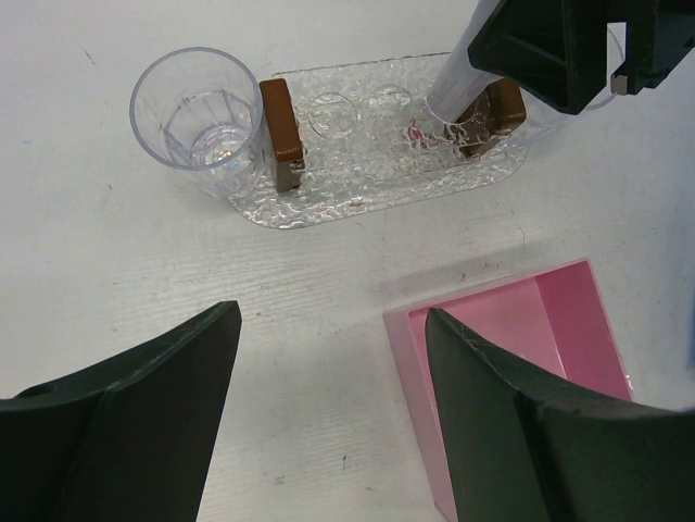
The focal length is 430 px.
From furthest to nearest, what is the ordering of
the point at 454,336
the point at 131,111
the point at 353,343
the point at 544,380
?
the point at 353,343 → the point at 131,111 → the point at 454,336 → the point at 544,380

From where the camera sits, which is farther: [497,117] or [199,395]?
[497,117]

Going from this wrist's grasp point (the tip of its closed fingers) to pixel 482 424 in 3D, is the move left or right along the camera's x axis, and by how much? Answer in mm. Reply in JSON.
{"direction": "right", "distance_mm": 33}

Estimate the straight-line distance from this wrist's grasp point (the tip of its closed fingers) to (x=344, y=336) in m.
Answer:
0.210

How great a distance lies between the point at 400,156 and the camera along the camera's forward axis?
0.380 m

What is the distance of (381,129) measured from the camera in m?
0.381

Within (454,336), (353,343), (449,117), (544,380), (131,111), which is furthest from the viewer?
(353,343)

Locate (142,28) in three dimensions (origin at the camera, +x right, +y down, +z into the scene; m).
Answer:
(-0.176, -0.205, 0.366)

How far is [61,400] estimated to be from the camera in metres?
0.066

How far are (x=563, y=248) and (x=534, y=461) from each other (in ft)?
1.242

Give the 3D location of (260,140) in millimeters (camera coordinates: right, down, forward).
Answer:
(-59, -86, 294)

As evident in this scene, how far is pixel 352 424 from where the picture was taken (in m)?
0.346

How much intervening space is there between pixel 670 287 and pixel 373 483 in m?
0.335

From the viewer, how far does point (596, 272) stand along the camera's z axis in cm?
39.6

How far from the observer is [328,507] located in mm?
335

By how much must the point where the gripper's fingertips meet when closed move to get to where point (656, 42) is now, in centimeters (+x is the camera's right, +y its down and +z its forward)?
(11.5, -9.6, 0.0)

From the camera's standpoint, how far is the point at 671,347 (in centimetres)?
39.7

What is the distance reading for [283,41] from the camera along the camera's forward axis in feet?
1.258

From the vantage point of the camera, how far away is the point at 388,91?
15.20 inches

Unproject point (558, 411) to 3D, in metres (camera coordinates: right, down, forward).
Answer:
(0.031, 0.021, 0.061)

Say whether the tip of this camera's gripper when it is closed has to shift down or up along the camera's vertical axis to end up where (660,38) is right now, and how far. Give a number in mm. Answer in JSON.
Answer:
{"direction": "up", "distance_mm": 98}

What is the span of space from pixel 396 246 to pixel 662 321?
267 millimetres

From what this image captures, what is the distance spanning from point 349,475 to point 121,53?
400mm

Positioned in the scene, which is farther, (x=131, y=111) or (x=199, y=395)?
(x=131, y=111)

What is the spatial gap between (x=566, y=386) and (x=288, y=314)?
285 mm

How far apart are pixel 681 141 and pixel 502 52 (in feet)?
1.128
